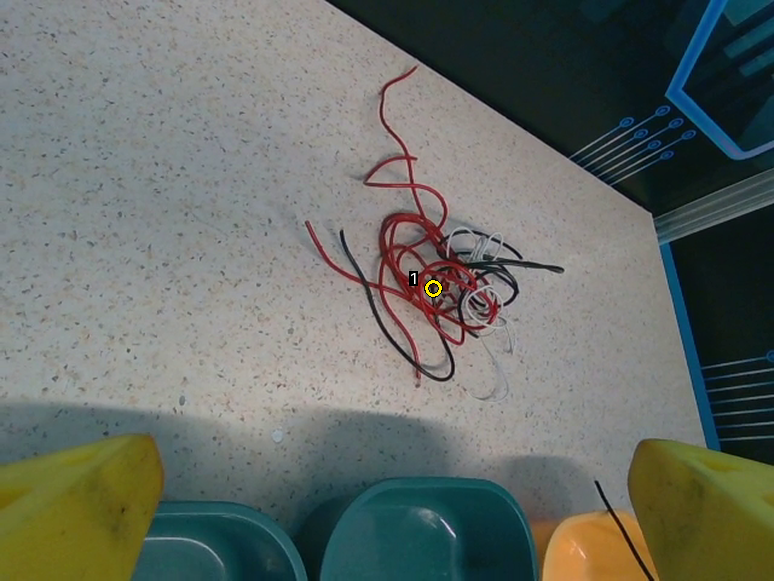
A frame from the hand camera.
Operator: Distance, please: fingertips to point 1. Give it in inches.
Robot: 12.8 inches from the fingertips.
